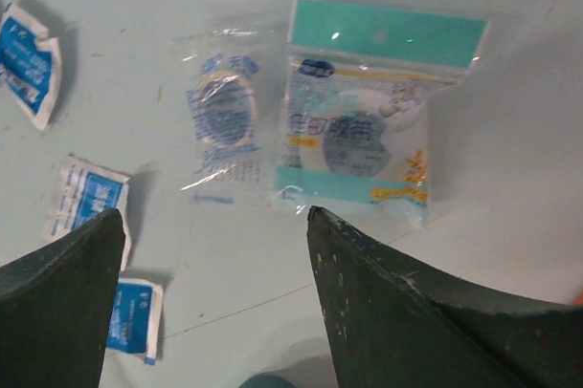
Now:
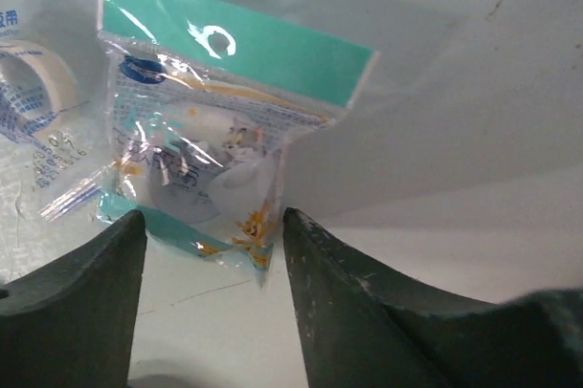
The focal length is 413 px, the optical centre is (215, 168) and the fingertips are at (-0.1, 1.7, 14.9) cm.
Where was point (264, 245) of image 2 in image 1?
[424, 181]
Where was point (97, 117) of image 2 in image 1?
[276, 116]
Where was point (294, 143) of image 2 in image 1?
[437, 98]
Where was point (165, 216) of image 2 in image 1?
[339, 176]
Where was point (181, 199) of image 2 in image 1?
[354, 157]
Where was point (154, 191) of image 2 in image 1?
[329, 157]
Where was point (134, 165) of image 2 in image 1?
[312, 138]
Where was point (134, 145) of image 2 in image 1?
[313, 122]
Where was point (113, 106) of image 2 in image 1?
[292, 100]
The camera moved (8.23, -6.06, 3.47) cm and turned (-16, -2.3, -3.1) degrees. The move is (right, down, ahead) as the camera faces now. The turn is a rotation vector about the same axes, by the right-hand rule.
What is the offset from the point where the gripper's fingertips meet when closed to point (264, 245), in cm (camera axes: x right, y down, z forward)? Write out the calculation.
Match in image 1: (424, 181)
Lens distortion: small
Corrected for the turn = (424, 181) rotated by (16, 2.3, 3.1) degrees = (454, 75)
Disparity in x = 454 - 264 = 190 px
Pixels from centre = 454 - 215 = 239 px
Depth = (focal length · move right - pixels from centre · move ahead) / disparity = (413 · 8.23 - 239 · 3.47) / 190 = (3398.99 - 829.33) / 190 = 2569.66 / 190 = 13.5 cm
Right of the camera = (x - centre x) · depth / focal length = (264 - 215) · 13.5 / 413 = 1.6 cm
Down from the camera = (y - centre y) · depth / focal length = (245 - 168) · 13.5 / 413 = 2.5 cm
Offset = (right, down, depth) - fingertips = (1.6, 2.5, 13.5) - (-0.1, 1.7, 14.9) = (1.7, 0.8, -1.4) cm
Between the fingers? yes
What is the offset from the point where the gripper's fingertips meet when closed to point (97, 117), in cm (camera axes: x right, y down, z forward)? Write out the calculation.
Match in image 1: (276, 116)
Lens distortion: small
Corrected for the turn = (276, 116) rotated by (16, 2.3, 3.1) degrees = (305, -5)
Disparity in x = 305 - 97 = 208 px
Pixels from centre = 305 - 215 = 90 px
Depth = (focal length · move right - pixels from centre · move ahead) / disparity = (413 · 8.23 - 90 · 3.47) / 208 = (3398.99 - 312.3) / 208 = 3086.69 / 208 = 14.8 cm
Right of the camera = (x - centre x) · depth / focal length = (97 - 215) · 14.8 / 413 = -4.2 cm
Down from the camera = (y - centre y) · depth / focal length = (117 - 168) · 14.8 / 413 = -1.8 cm
Offset = (right, down, depth) - fingertips = (-4.2, -1.8, 14.8) - (-0.1, 1.7, 14.9) = (-4.1, -3.5, -0.1) cm
Between the fingers? no
